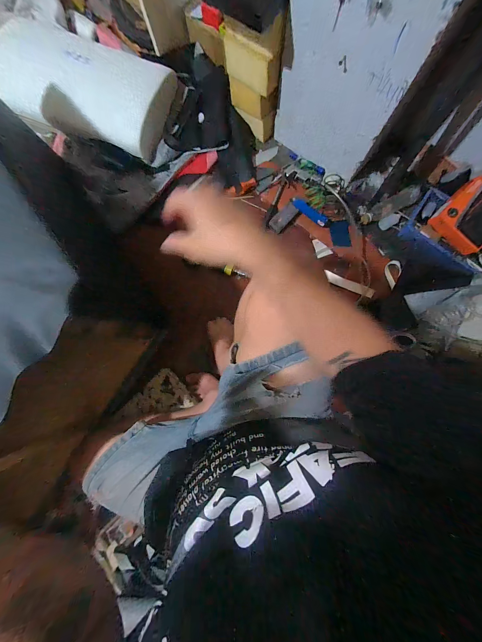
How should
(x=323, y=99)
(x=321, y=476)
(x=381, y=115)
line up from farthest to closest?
(x=323, y=99), (x=381, y=115), (x=321, y=476)

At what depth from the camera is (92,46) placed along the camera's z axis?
26.99 inches

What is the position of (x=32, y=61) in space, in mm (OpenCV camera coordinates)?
(-608, -756, 655)

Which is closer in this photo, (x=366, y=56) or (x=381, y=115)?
(x=366, y=56)

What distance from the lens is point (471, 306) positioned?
615 mm

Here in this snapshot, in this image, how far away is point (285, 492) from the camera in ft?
0.76

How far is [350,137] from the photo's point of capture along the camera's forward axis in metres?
0.62

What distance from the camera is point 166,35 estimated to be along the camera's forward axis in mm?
702

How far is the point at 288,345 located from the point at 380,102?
605mm

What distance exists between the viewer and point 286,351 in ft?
1.18

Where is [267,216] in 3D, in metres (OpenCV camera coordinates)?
(0.086, -0.339, 0.731)

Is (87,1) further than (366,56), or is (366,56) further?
(87,1)

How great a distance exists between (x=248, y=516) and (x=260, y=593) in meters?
0.05

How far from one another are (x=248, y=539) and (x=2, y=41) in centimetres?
131.6

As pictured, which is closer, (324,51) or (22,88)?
(324,51)

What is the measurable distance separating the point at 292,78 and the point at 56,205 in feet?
2.55

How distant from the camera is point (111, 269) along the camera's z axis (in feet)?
2.70

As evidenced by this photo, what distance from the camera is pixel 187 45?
729 mm

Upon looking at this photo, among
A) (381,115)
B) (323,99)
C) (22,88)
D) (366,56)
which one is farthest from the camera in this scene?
(22,88)

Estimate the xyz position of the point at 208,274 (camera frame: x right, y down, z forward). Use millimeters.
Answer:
(-102, -146, 709)

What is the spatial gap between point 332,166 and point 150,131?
23.19 inches

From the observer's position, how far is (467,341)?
64.0 centimetres

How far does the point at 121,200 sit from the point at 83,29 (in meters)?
0.56
